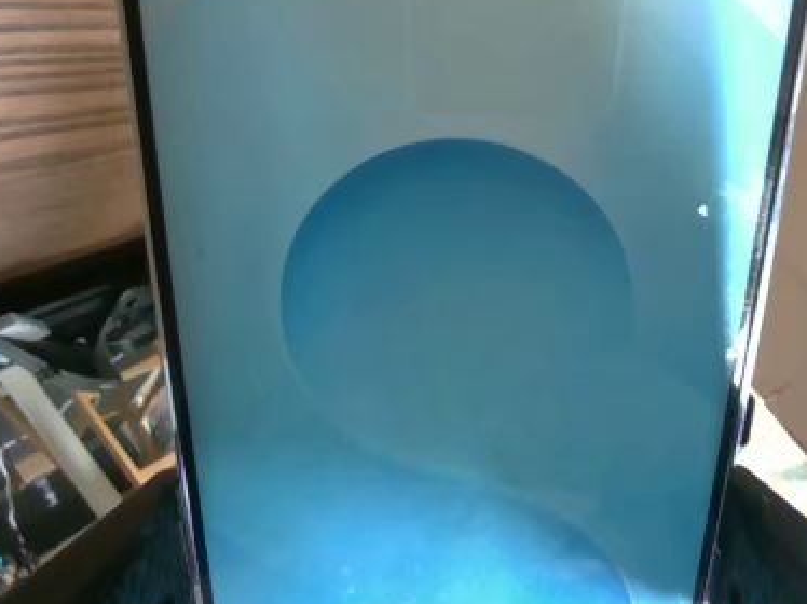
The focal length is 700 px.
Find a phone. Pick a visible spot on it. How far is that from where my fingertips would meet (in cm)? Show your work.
Where the fingertips would meet: pixel (445, 505), depth ~ 9.5 cm
Phone: pixel (467, 61), depth ~ 7.5 cm
Forward = object depth - fingertip depth = 7.5 - 9.5 = -2.0 cm
Right of the fingertips ~ 0.2 cm
Down from the fingertips ~ -5.5 cm
Distance = sqrt(forward**2 + right**2 + down**2) = sqrt((-2.0)**2 + 0.2**2 + (-5.5)**2) = 5.9 cm
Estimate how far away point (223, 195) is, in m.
0.078
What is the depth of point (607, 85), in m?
0.075
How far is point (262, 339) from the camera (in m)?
0.083
